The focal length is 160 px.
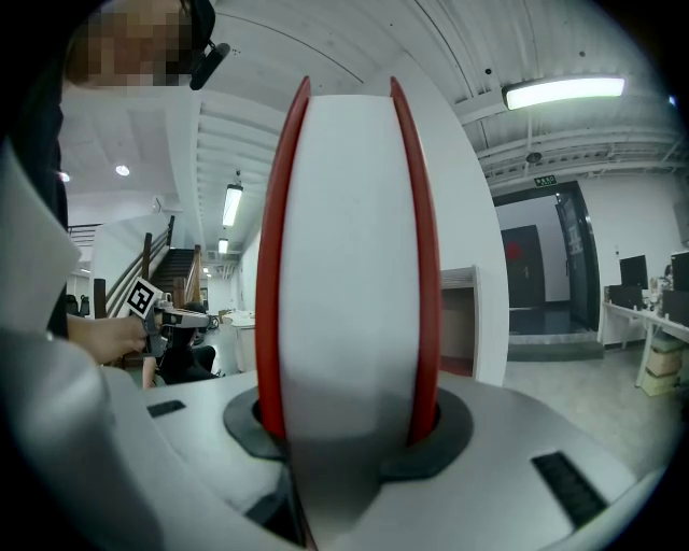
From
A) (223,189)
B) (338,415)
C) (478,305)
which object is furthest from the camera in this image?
(223,189)

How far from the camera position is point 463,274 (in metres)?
0.488

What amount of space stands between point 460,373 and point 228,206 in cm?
267.5

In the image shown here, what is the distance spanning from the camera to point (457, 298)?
1.689 feet

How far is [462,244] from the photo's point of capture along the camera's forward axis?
0.500 metres

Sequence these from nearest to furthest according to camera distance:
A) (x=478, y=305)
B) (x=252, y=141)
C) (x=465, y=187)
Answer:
(x=478, y=305) → (x=465, y=187) → (x=252, y=141)

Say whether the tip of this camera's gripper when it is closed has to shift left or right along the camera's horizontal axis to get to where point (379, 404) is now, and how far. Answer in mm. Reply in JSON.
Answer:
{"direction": "right", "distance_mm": 19}

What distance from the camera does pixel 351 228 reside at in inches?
2.22

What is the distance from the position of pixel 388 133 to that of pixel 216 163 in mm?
2426

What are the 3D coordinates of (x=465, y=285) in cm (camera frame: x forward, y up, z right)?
(39.4, -1.9, 33.1)

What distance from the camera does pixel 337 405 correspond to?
0.051 metres

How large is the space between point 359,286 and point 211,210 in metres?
3.449

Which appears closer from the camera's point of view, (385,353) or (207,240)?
(385,353)

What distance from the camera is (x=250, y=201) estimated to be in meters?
2.370

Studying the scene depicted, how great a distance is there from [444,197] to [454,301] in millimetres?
397

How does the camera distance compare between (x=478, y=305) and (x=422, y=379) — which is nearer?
(x=422, y=379)

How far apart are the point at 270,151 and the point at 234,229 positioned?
241.7 cm

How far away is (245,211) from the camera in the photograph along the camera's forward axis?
2.609 meters

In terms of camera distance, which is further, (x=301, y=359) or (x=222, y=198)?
(x=222, y=198)

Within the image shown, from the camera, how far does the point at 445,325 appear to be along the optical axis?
0.543 meters

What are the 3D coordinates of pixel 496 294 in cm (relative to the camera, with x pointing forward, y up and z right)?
(41.8, -5.0, 49.0)

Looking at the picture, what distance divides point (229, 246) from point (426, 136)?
4.638 metres

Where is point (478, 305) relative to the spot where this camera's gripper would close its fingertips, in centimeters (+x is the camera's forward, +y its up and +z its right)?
(25.8, -1.8, 36.2)

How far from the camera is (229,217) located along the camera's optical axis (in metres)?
2.069

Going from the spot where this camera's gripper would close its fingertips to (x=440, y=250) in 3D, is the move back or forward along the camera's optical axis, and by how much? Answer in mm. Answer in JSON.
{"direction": "forward", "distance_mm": 451}

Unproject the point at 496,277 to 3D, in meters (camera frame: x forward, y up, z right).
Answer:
(0.418, 0.006, 0.488)

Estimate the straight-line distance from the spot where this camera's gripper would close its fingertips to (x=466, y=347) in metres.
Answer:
0.603
